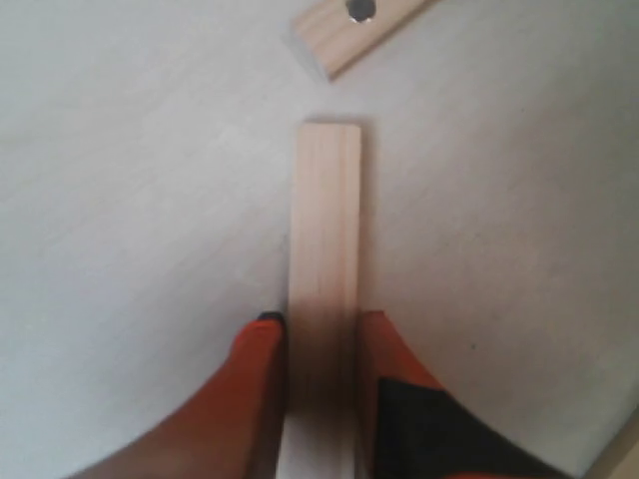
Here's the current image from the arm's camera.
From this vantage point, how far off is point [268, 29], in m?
~0.137 m

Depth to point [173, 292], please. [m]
~0.130 m

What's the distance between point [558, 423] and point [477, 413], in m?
~0.022 m

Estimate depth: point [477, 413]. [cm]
~12.9 cm

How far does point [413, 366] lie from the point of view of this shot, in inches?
~3.6 in

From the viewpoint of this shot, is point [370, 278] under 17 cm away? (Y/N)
Y

